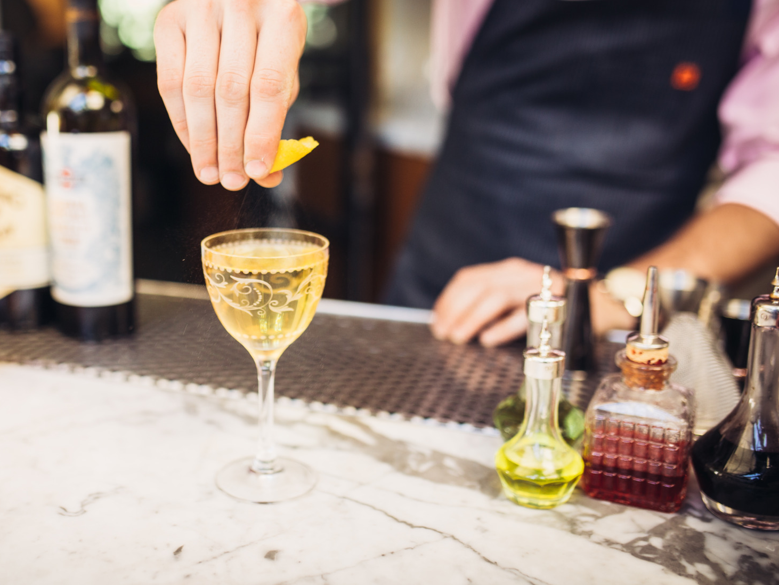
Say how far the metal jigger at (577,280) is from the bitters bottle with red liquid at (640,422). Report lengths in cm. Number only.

20.9

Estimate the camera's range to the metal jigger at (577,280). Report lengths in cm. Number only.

75.1

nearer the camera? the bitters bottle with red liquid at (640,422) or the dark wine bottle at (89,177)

bitters bottle with red liquid

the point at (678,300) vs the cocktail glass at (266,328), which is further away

point at (678,300)

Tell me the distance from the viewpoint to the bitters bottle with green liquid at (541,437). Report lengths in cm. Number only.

56.3

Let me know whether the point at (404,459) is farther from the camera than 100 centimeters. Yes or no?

no

